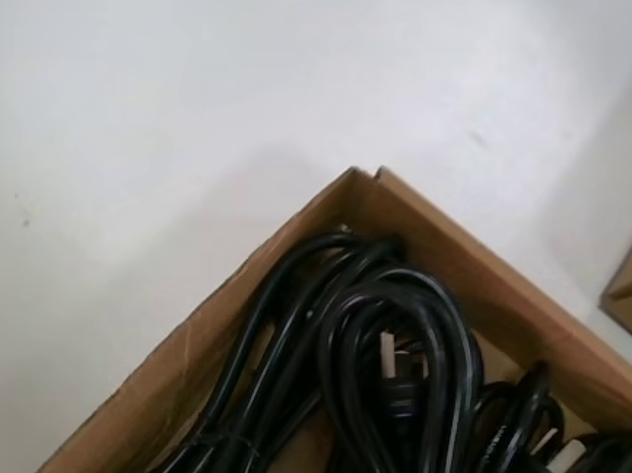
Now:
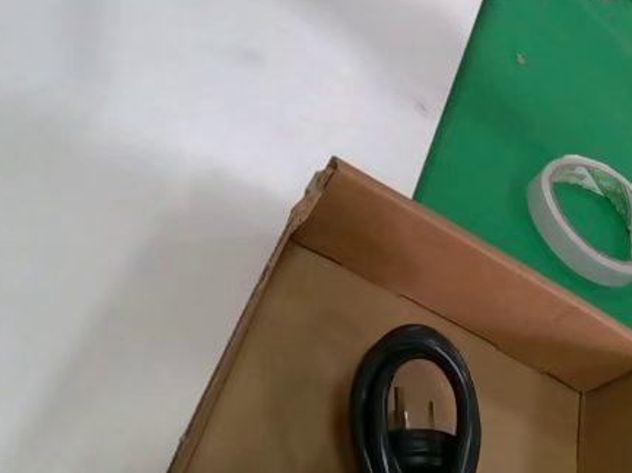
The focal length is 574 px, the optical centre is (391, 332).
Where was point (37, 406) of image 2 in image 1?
[625, 88]
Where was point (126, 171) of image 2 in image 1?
out of view
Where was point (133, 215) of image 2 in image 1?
out of view
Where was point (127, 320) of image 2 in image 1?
out of view
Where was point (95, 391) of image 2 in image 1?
out of view
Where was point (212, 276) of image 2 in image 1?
out of view
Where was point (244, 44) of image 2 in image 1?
out of view
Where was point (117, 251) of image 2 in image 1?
out of view
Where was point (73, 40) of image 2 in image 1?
out of view
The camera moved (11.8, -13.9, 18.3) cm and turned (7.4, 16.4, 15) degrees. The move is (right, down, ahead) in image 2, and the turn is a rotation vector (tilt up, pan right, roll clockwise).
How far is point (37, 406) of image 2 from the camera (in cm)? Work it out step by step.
Match in image 1: (625, 88)
Lens distortion: small
With the camera's turn undone = (625, 88) rotated by (-7.4, -16.4, -15) degrees = (391, 156)
Disparity in x = 391 − 37 = 354 px
Pixels from centre = 391 − 391 = 0 px
Depth = (focal length × move right − pixels from centre × move ahead) ÷ disparity = (574 × 11.8 − 0 × 18.3) ÷ 354 = (6773.2 − 0) ÷ 354 = 6773.2 ÷ 354 = 19.1 cm
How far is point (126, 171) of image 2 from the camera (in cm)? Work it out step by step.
Match in image 1: out of view, so can't triangulate
Depth ≈ 23.8 cm
